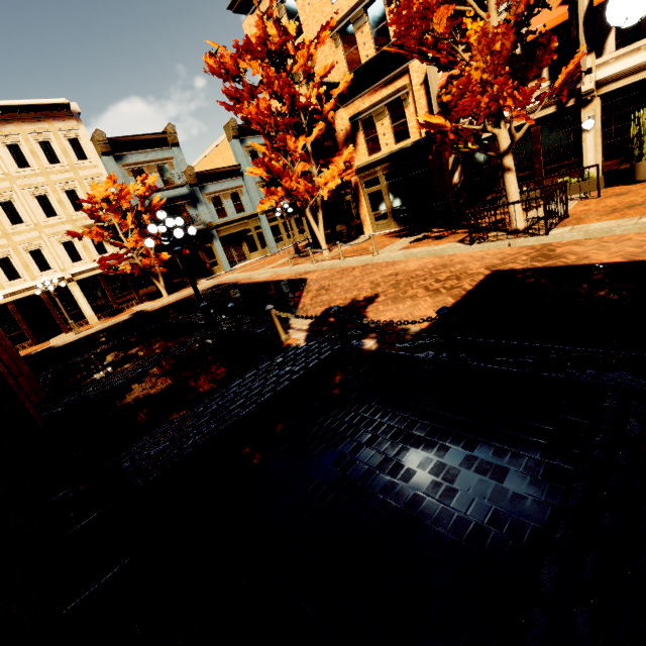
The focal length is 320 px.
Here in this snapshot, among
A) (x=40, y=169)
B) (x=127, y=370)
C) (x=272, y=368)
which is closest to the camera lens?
(x=272, y=368)

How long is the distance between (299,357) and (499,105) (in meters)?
7.55

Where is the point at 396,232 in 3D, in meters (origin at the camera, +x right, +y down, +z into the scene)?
(4.03, -4.98, 17.80)

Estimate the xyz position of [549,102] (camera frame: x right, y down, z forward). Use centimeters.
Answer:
(832, -810, 1186)

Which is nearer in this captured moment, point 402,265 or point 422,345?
point 422,345

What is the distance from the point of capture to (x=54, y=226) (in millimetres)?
20828

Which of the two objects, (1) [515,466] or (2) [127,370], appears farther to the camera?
(2) [127,370]

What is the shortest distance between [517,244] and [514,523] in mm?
8431

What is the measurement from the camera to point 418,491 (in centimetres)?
276

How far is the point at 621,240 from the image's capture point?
272 inches

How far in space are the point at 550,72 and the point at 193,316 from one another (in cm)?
1657

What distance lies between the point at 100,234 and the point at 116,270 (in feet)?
14.1

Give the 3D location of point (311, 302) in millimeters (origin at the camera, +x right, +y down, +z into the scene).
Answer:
(-363, -647, 10102)

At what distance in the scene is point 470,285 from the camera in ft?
23.7

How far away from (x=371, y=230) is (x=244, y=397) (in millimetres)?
16691

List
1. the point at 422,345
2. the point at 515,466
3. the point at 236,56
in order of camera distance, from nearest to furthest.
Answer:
the point at 515,466 → the point at 422,345 → the point at 236,56

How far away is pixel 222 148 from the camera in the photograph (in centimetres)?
2945

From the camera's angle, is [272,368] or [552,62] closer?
[272,368]

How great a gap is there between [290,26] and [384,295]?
1359cm

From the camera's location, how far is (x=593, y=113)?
11.4 m

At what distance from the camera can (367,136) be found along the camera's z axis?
1766cm

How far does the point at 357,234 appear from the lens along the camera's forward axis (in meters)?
21.0

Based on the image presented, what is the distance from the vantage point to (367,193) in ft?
62.6
